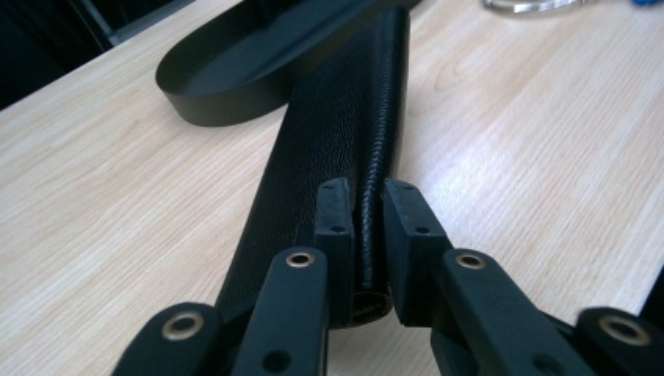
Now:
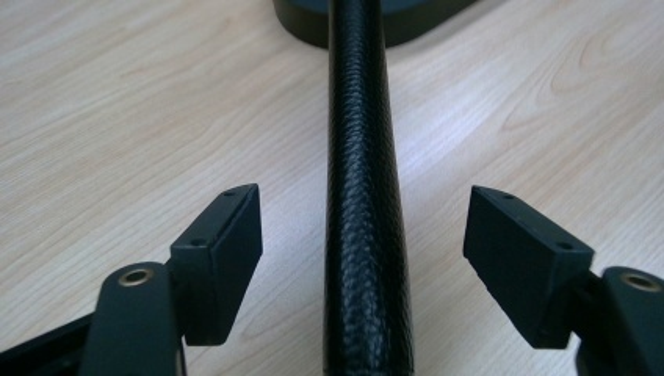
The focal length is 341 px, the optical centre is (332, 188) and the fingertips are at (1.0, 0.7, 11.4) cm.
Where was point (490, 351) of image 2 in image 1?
out of view
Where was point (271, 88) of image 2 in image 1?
[161, 170]
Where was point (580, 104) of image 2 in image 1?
[436, 121]
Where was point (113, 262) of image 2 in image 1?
out of view
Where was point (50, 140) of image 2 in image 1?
out of view
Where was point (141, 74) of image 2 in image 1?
[53, 182]
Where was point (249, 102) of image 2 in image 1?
[140, 186]
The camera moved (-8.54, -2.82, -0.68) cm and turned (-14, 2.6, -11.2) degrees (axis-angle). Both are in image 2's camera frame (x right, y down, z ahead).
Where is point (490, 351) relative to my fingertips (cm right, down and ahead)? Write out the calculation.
Same point in image 1: out of view, so can't triangulate
Depth by eye ~ 15.1 cm
Right of the camera = (x - centre x) * depth / focal length = (490 - 332) * 15.1 / 341 = 7.0 cm
Down from the camera = (y - centre y) * depth / focal length = (351 - 188) * 15.1 / 341 = 7.2 cm
Offset = (right, down, depth) - fingertips = (7.0, 7.2, 15.1) - (1.0, 0.7, 11.4) = (6.0, 6.5, 3.7) cm
Is that point where the fingertips would close? no
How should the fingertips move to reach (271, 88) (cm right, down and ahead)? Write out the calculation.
Same point in image 1: (161, 170)
Lens distortion: small
Without the rotation = (161, 170) rotated by (14, -2.6, 11.2) degrees = (146, 44)
Parallax in x = 146 - 271 = -125 px
Pixels from centre = 146 - 332 = -186 px
Depth = (focal length * move right - pixels from centre * move ahead) / parallax = (341 * (-8.54) - (-186) * (-0.68)) / (-125) = (-2912.14 - 126.48) / (-125) = -3038.62 / (-125) = 24.3 cm
Right of the camera = (x - centre x) * depth / focal length = (271 - 332) * 24.3 / 341 = -4.3 cm
Down from the camera = (y - centre y) * depth / focal length = (88 - 188) * 24.3 / 341 = -7.1 cm
Offset = (right, down, depth) - fingertips = (-4.3, -7.1, 24.3) - (1.0, 0.7, 11.4) = (-5.3, -7.8, 12.9) cm
Is that point where the fingertips would close? no
